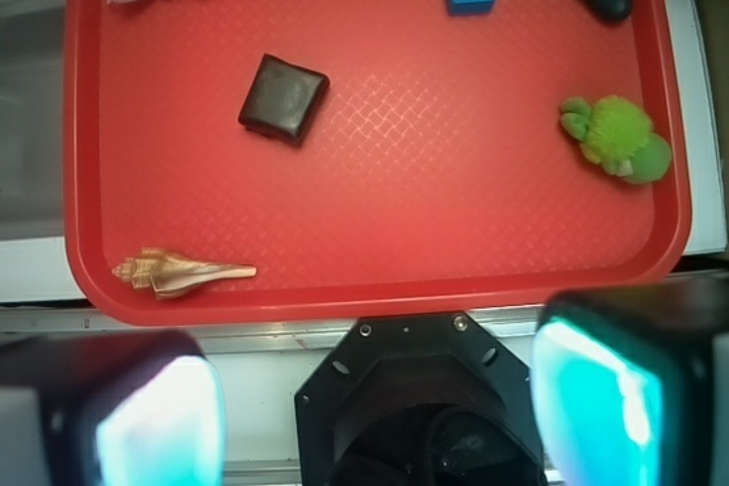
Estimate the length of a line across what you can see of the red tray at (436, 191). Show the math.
Physical size ≈ 41.4 cm
Edge pixels: (66, 110), (674, 83)
Size in the image = √((674 − 66)² + (110 − 83)²) = 609 px
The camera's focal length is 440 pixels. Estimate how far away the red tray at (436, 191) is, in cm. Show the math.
Distance from the camera = focal length × physical size / size in the image = 440 × 41.4 / 609 = 29.9 cm
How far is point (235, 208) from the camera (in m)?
0.293
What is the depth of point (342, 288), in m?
0.290
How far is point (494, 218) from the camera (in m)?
0.293
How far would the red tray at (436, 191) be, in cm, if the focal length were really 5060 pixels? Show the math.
Distance from the camera = focal length × physical size / size in the image = 5060 × 41.4 / 609 = 344.0 cm
